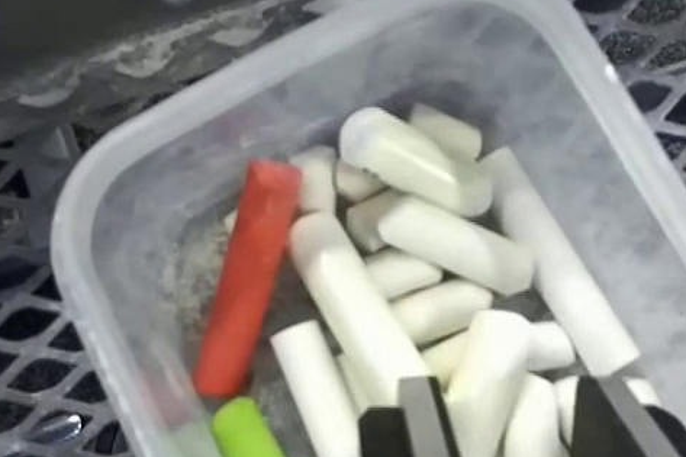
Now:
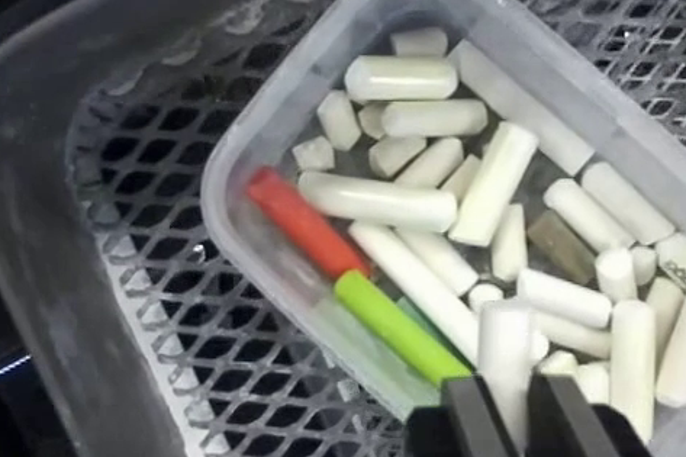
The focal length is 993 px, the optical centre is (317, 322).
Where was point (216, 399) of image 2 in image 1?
out of view
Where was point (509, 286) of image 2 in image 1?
out of view
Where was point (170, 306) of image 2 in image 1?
out of view
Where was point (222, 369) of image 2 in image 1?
out of view
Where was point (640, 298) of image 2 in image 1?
out of view
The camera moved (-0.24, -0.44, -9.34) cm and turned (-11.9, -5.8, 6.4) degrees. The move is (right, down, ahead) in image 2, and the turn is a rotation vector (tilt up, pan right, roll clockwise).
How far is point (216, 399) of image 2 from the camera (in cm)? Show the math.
Match in image 1: out of view, so can't triangulate
Depth: about 29.7 cm
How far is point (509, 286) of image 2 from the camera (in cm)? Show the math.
Match in image 1: out of view, so can't triangulate
Depth: about 27.6 cm
